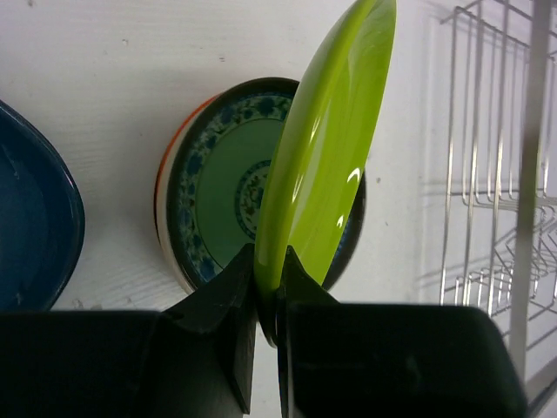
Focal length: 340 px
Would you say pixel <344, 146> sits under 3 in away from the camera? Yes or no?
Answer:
No
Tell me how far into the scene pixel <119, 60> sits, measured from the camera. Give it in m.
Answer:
About 0.196 m
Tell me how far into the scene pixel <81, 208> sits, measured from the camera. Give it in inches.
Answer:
About 6.3 in
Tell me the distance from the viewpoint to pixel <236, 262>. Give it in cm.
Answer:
About 11.7 cm
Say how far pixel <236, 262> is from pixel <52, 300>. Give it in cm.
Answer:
About 9.9 cm
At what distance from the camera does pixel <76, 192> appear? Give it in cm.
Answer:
About 15.7 cm
